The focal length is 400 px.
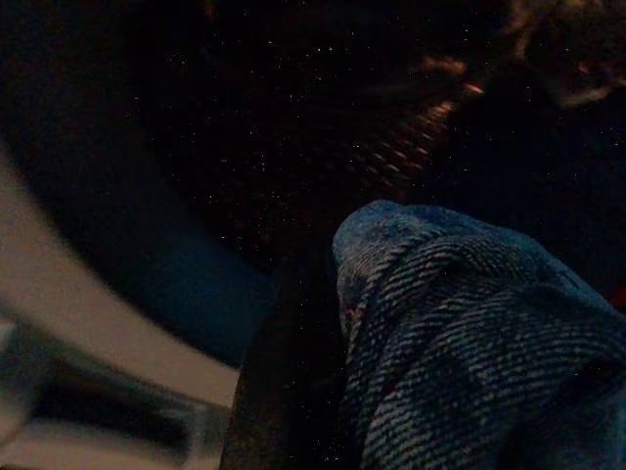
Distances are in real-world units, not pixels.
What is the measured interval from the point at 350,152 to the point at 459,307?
0.49 metres

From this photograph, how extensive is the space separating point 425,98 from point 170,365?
50.9 cm

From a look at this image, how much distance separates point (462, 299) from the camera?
0.184ft

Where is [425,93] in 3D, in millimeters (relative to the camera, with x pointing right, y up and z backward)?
(152, 198, -554)

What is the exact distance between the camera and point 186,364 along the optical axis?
6.41 inches

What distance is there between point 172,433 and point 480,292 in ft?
0.55

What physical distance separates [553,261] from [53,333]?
0.15 metres

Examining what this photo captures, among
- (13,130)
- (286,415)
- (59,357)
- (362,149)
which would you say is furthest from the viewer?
(362,149)

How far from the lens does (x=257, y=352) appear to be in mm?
61

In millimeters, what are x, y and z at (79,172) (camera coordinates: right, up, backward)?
(-81, 21, -135)

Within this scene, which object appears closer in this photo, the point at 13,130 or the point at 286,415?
the point at 286,415

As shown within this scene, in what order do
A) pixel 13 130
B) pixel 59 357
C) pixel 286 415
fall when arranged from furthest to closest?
1. pixel 59 357
2. pixel 13 130
3. pixel 286 415

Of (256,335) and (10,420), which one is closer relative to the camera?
(256,335)

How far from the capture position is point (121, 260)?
0.14 m

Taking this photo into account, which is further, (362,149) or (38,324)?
(362,149)

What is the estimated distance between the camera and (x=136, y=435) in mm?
163

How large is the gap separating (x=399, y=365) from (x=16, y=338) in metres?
0.14

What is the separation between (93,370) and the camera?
0.15m

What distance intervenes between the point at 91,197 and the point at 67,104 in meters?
0.03

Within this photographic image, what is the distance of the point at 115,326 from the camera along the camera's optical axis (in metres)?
0.14

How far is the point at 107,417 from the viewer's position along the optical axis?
155mm

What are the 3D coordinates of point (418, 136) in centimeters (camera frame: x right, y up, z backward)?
(13.4, 13.1, -52.9)

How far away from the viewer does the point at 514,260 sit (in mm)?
62
